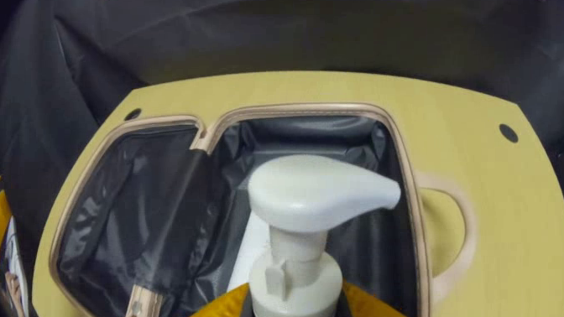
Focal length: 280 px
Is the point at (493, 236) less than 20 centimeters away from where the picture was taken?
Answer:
no
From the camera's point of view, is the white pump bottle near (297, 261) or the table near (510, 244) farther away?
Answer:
I'd go with the table.
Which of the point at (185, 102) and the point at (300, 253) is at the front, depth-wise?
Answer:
Going with the point at (300, 253).
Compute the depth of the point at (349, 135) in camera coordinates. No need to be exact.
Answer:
About 35 centimeters from the camera.
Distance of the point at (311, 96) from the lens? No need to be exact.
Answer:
Maybe 50 centimeters.
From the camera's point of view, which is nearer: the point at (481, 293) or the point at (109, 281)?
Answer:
Pretty sure it's the point at (481, 293).
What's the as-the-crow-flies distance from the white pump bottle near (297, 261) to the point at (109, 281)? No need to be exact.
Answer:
32 centimeters or so.
